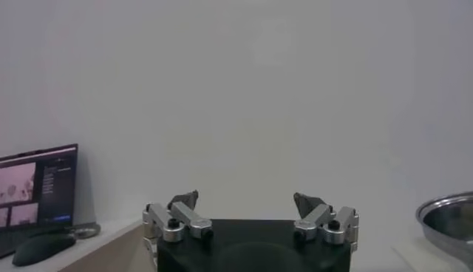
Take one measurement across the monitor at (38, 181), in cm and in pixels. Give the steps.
Real size ~ 23.5 cm
Edge pixels: (38, 150), (38, 225)
Size in pixels = 225 - 150 = 75 px
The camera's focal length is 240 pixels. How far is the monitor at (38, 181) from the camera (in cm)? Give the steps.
Distance = focal length * real size / size in pixels = 240 * 23.5 / 75 = 75.2 cm
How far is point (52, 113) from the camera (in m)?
0.792
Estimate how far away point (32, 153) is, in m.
0.784
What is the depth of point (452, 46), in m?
0.561
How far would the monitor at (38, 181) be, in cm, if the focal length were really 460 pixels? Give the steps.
Distance = focal length * real size / size in pixels = 460 * 23.5 / 75 = 144.1 cm
